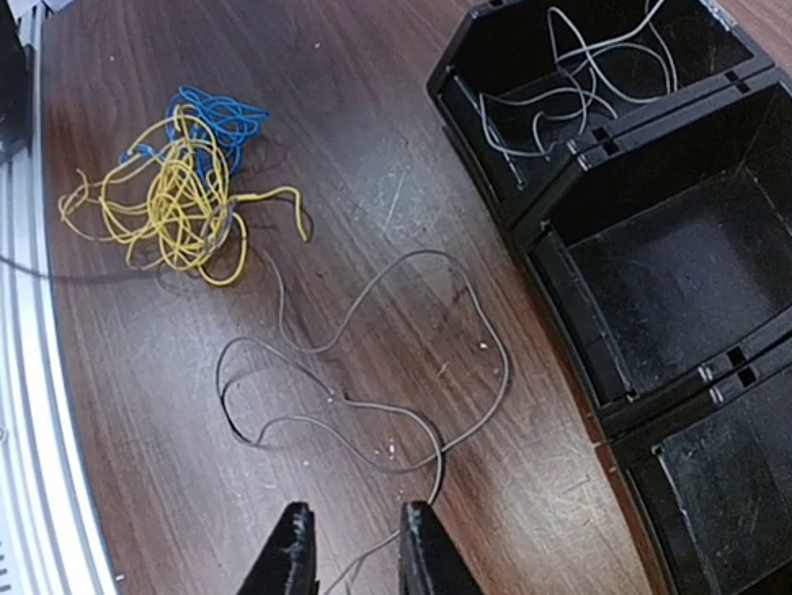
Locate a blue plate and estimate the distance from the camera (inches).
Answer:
The camera can't see the blue plate from here.
